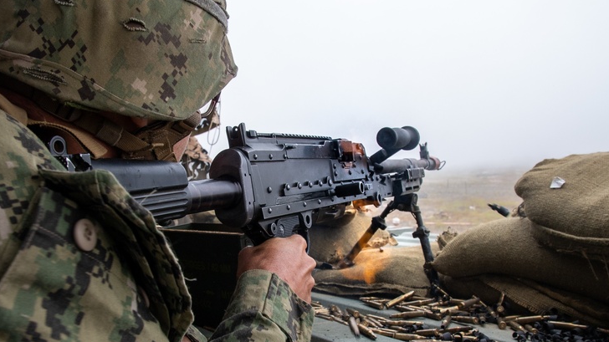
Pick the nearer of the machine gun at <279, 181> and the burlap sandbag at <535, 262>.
machine gun
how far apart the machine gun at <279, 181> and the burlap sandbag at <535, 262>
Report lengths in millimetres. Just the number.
666
